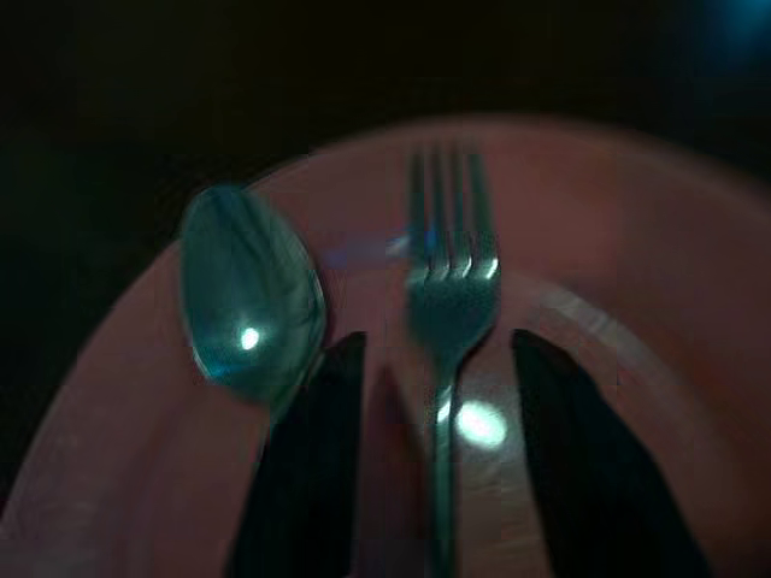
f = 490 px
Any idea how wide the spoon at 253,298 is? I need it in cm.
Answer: 3.6
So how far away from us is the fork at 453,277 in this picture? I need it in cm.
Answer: 12.2
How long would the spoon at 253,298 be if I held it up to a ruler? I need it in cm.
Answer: 5.5
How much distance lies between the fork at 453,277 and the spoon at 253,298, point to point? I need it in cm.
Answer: 5.0
